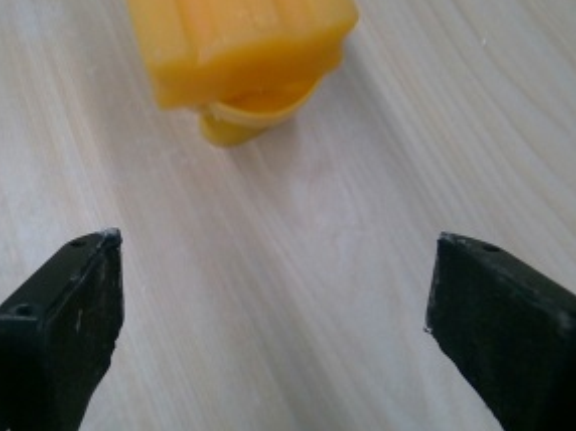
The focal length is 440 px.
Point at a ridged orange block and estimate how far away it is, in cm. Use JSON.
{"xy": [240, 39], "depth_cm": 13.5}
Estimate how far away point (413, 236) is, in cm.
20.7
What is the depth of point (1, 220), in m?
0.212
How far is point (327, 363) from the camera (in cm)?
19.0
